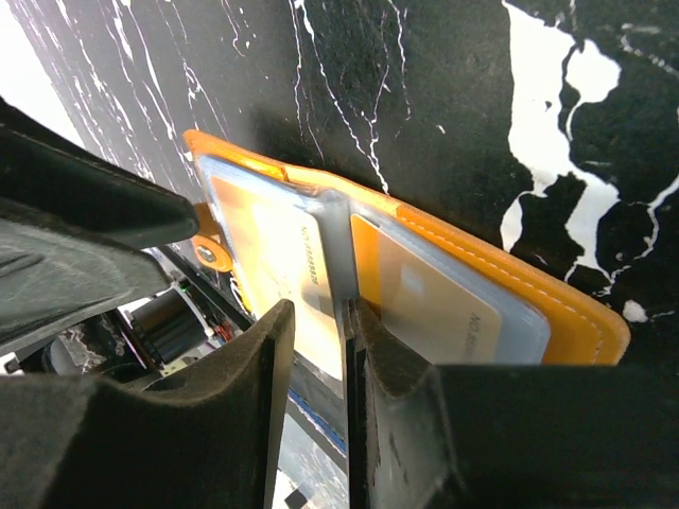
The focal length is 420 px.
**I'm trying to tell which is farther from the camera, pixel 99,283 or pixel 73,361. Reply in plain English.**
pixel 73,361

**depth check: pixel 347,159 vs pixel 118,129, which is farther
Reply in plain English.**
I'd go with pixel 118,129.

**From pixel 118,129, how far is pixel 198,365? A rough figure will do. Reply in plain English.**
About 12 inches, straight-line.

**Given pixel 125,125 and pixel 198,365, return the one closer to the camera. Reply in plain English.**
Pixel 198,365 is closest.

